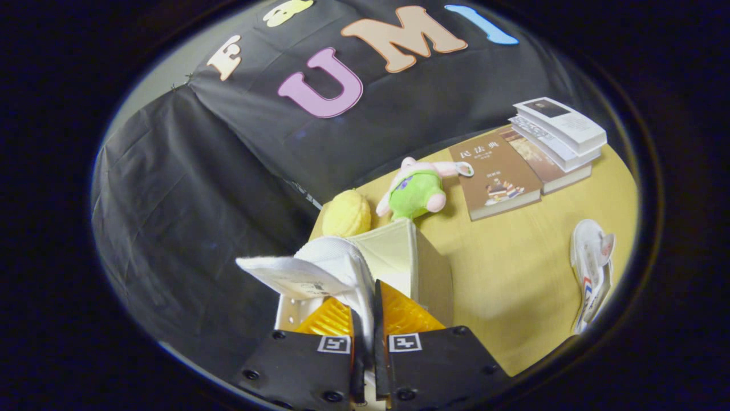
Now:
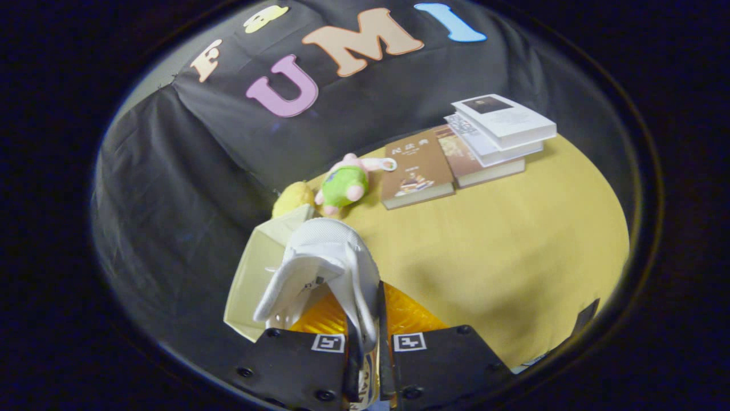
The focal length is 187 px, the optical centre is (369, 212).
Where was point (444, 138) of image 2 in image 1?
[514, 141]
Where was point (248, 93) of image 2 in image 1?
[281, 91]
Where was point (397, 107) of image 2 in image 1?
[450, 107]
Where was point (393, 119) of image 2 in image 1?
[447, 120]
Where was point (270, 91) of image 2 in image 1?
[307, 88]
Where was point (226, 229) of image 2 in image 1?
[259, 242]
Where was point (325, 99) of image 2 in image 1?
[369, 98]
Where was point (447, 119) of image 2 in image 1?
[512, 121]
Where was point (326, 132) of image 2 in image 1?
[374, 134]
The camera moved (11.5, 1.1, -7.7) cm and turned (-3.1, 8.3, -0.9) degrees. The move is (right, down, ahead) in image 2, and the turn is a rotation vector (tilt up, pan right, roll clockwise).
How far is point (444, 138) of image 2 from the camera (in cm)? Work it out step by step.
Match in image 1: (514, 141)
Lens distortion: too large to triangulate
Depth ≈ 45.9 cm
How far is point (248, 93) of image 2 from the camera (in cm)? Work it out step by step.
Match in image 1: (281, 91)
Lens distortion: too large to triangulate
Depth ≈ 53.5 cm
